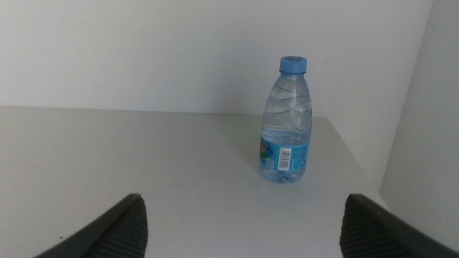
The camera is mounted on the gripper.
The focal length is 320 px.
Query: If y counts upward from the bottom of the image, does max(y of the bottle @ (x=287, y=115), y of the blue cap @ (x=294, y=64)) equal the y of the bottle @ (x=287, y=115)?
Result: no
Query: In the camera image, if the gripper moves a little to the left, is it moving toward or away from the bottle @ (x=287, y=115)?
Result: away from
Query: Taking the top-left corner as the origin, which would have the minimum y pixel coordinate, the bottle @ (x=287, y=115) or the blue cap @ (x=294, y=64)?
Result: the blue cap
